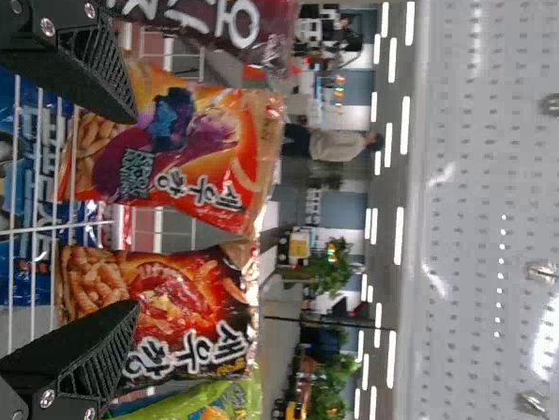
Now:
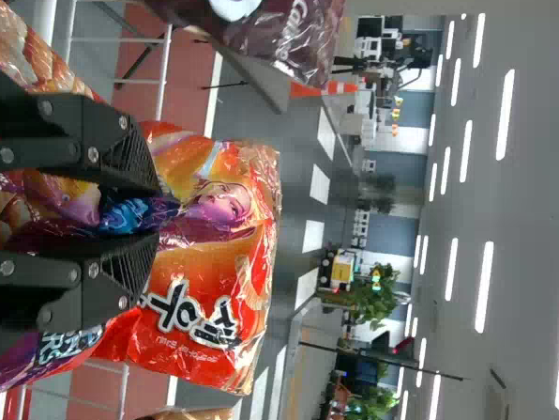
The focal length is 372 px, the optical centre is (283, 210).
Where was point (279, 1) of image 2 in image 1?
[263, 36]
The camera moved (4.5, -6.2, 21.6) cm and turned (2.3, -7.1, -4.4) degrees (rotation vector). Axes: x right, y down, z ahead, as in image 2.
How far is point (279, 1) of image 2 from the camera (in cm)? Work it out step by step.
Match in image 1: (263, 36)
Lens distortion: small
Corrected for the turn = (263, 36) rotated by (-2.3, 7.1, 4.4) degrees = (322, 54)
Disparity in y = 54 - 1 = 53 px
Pixels from centre = 54 - 210 = -156 px
Depth = (focal length · move down - pixels from centre · move ahead) / disparity = (372 · (-6.2) - (-156) · 21.6) / 53 = (-2306.4 - (-3369.6)) / 53 = 1063.2 / 53 = 20.1 cm
